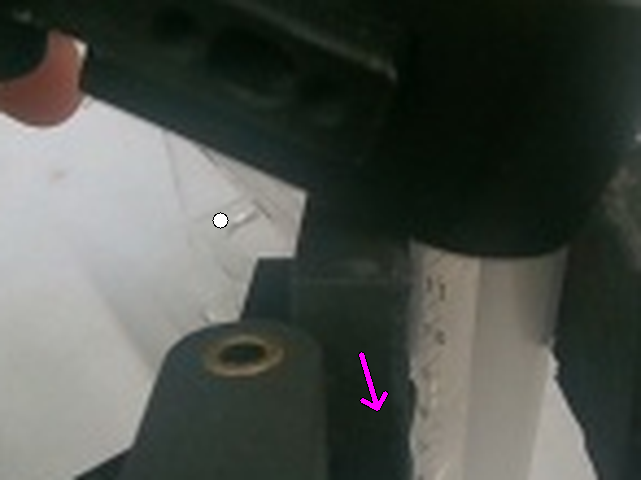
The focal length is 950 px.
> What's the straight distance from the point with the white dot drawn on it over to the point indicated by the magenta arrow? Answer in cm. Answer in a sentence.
They're about 16.3 centimeters apart.
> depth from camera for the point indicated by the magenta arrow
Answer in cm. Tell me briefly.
Depth: 7.8 centimeters.
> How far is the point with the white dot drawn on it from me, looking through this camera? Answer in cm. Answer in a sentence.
It's 23.8 centimeters away.
